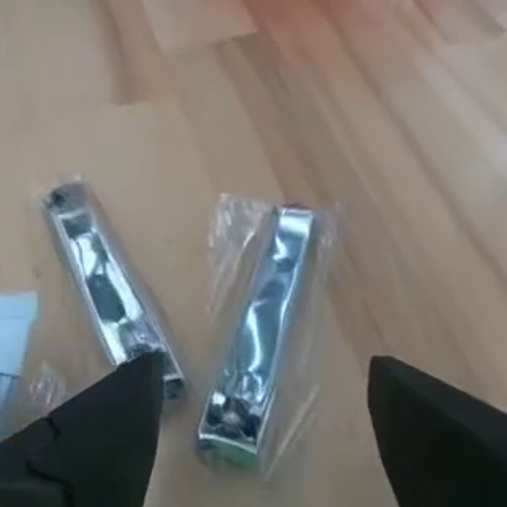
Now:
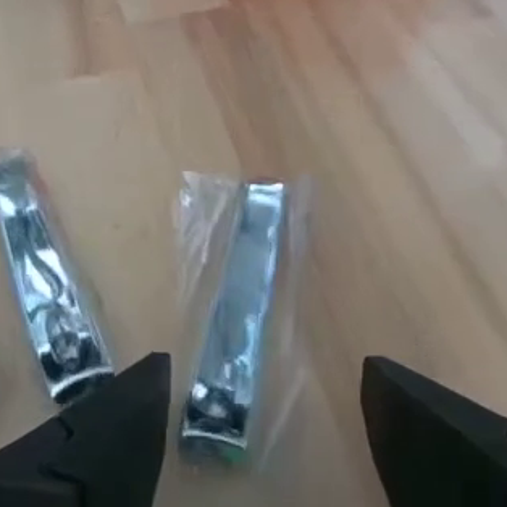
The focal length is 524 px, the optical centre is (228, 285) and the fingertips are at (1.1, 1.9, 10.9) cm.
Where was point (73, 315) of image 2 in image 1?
[144, 327]
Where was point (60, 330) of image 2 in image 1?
[134, 341]
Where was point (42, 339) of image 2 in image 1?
[118, 350]
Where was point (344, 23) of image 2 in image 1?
[366, 43]
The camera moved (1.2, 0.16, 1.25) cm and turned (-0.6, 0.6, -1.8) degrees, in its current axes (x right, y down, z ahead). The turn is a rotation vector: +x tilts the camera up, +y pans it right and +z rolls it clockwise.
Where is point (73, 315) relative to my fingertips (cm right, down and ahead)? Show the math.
In image 1: (144, 327)
Lens distortion: small
With the camera's turn undone = (144, 327) rotated by (0.6, -0.6, 1.8) degrees = (137, 319)
Shift in x = 137 - 73 = 64 px
Pixels from centre = 137 - 228 = -91 px
Depth = (focal length * move right - pixels from centre * move ahead) / shift = (524 * 1.2 - (-91) * 1.25) / 64 = (628.8 - (-113.75)) / 64 = 742.55 / 64 = 11.6 cm
Right of the camera = (x - centre x) * depth / focal length = (73 - 228) * 11.6 / 524 = -3.4 cm
Down from the camera = (y - centre y) * depth / focal length = (315 - 285) * 11.6 / 524 = 0.7 cm
Offset = (right, down, depth) - fingertips = (-3.4, 0.7, 11.6) - (1.1, 1.9, 10.9) = (-4.5, -1.2, 0.7) cm
Between the fingers? maybe
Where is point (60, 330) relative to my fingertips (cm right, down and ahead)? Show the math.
In image 1: (134, 341)
Lens distortion: small
With the camera's turn undone = (134, 341) rotated by (0.6, -0.6, 1.8) degrees = (127, 332)
Shift in x = 127 - 60 = 67 px
Pixels from centre = 127 - 228 = -101 px
Depth = (focal length * move right - pixels from centre * move ahead) / shift = (524 * 1.2 - (-101) * 1.25) / 67 = (628.8 - (-126.25)) / 67 = 755.05 / 67 = 11.3 cm
Right of the camera = (x - centre x) * depth / focal length = (60 - 228) * 11.3 / 524 = -3.6 cm
Down from the camera = (y - centre y) * depth / focal length = (330 - 285) * 11.3 / 524 = 1.0 cm
Offset = (right, down, depth) - fingertips = (-3.6, 1.0, 11.3) - (1.1, 1.9, 10.9) = (-4.7, -0.9, 0.4) cm
Between the fingers? maybe
